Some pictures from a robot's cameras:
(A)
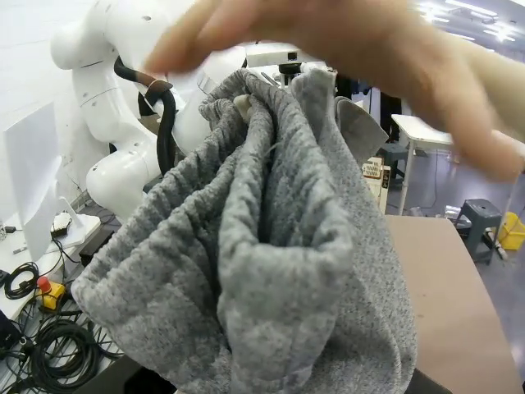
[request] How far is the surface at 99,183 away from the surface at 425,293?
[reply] Straight line: 2.4ft.
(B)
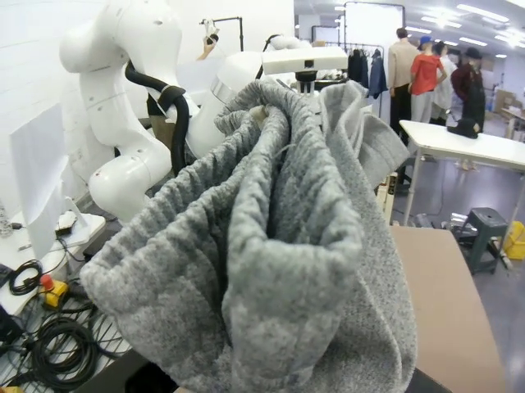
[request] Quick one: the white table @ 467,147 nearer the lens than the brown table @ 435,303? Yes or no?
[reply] no
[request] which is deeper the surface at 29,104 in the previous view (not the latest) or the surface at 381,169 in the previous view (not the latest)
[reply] The surface at 29,104 in the previous view (not the latest) is the more distant one.
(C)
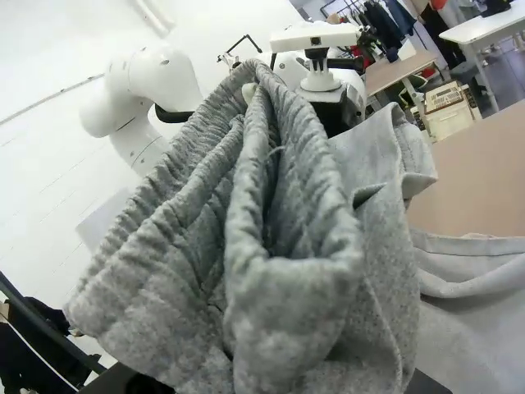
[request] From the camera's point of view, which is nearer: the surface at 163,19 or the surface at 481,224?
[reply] The surface at 481,224 is nearer.
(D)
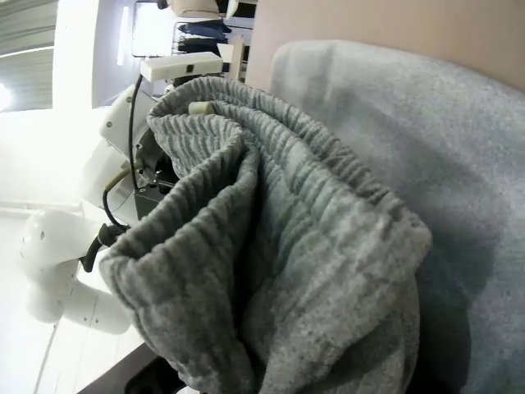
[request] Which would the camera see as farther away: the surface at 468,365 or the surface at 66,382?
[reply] The surface at 66,382, I'd say.
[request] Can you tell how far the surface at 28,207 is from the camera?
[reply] I'd estimate 11.2ft.
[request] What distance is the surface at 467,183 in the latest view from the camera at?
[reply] Roughly 0.3ft.
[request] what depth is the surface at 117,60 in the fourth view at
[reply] Approximately 11.8ft.
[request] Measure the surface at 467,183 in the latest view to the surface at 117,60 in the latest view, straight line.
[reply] About 15.2ft apart.
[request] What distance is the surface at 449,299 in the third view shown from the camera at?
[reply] About 1.0ft.
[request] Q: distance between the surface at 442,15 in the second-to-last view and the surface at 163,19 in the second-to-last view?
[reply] About 11.6ft, straight-line.
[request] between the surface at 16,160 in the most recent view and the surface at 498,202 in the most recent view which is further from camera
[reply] The surface at 16,160 in the most recent view.
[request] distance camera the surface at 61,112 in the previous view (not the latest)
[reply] Its depth is about 8.6ft.
